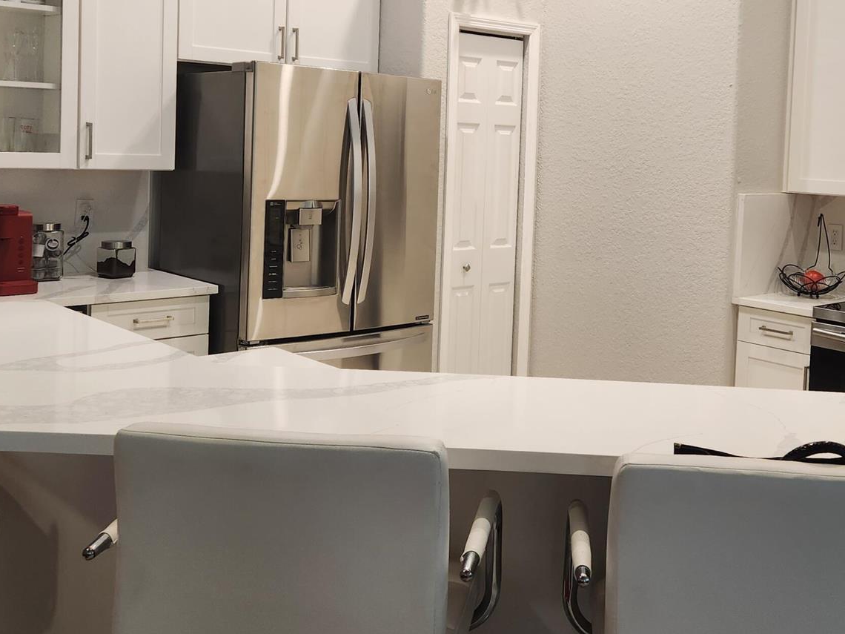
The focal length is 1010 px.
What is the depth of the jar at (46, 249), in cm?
393.3
